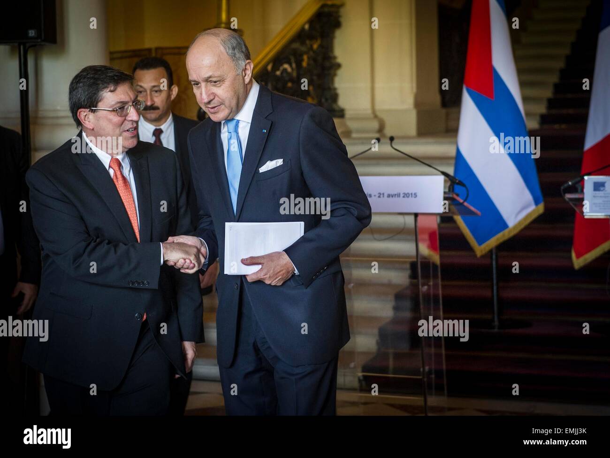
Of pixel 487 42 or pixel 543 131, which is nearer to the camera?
pixel 487 42

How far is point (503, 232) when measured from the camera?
530cm

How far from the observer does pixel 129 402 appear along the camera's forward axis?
277 centimetres

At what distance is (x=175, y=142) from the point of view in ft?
14.6

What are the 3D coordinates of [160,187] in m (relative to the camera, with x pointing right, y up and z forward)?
(-0.55, 0.16, 2.86)

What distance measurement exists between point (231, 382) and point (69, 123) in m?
2.46

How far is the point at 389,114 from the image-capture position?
309 inches

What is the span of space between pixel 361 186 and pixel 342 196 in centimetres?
9

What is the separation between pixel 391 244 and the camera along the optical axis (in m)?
6.42

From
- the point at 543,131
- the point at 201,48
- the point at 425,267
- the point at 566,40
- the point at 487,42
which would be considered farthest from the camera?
the point at 566,40

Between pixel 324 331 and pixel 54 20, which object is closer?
pixel 324 331

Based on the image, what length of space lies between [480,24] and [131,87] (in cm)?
322

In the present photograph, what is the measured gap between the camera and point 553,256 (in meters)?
6.25

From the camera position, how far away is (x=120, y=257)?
8.63 feet

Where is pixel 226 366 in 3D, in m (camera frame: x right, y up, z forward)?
(-0.28, -0.50, 2.72)

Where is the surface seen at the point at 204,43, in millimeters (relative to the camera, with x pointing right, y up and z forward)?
(-344, 633, 2568)

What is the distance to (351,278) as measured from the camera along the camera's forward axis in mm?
4168

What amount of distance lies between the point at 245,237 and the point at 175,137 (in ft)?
6.62

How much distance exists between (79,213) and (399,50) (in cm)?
575

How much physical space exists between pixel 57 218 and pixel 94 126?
14.5 inches

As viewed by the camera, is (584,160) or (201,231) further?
(584,160)

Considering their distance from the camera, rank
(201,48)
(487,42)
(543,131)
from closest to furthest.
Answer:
(201,48) < (487,42) < (543,131)

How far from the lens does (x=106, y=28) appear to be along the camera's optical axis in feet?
15.6
